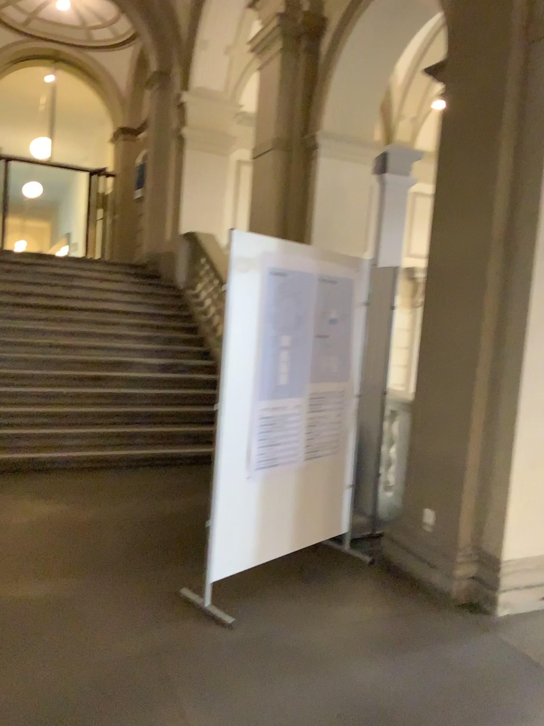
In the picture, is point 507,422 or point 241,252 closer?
point 241,252

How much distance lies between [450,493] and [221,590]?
1.41 metres

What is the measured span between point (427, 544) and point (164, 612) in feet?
5.21

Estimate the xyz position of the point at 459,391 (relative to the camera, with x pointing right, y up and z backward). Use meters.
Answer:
(1.07, -0.18, -3.48)

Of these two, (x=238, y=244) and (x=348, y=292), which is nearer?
(x=238, y=244)

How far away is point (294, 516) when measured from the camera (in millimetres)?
3615

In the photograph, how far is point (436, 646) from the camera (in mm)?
2896

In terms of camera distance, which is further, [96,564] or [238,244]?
[96,564]

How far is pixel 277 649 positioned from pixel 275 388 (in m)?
1.30

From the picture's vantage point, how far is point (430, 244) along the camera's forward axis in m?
3.75

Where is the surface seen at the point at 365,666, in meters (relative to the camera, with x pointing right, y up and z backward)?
(0.41, -1.36, -2.69)

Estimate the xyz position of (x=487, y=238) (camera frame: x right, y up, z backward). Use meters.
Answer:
(1.18, 0.67, -3.31)

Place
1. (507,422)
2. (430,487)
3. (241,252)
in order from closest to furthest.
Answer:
(241,252)
(507,422)
(430,487)

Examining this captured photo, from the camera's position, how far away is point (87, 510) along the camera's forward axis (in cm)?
437

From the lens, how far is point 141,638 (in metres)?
2.77

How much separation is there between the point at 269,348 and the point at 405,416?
159 cm

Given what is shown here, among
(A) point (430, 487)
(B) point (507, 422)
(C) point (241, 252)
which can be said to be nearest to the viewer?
(C) point (241, 252)

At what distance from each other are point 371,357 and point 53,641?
2.58m

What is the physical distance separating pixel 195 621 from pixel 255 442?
3.05 ft

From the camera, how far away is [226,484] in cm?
314

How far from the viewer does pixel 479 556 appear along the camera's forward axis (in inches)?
133

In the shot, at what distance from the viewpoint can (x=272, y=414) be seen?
332 centimetres

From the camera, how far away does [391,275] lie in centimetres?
423
